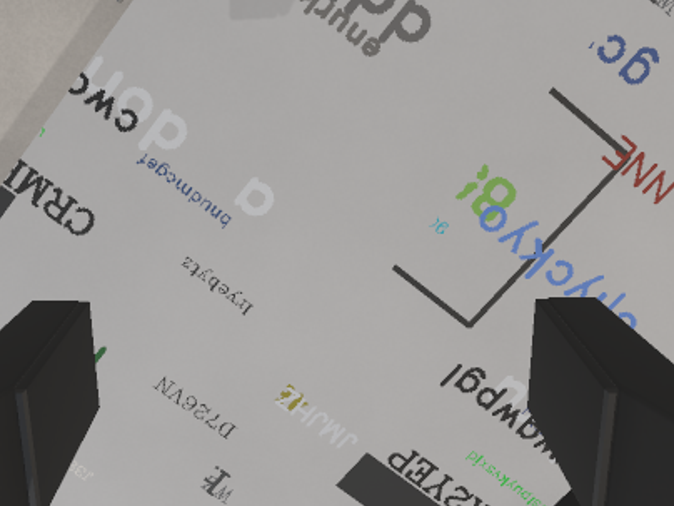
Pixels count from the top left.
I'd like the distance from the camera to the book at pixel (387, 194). Roughly 15.5 cm.
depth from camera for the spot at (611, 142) I'd say 15.4 cm.
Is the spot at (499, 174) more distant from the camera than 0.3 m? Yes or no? No.
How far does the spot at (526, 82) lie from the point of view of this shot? It's about 14.9 cm away.
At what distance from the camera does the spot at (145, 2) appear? The spot at (145, 2) sits about 14.0 cm away.
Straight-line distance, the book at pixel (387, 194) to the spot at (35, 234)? That's roughly 7.5 cm.
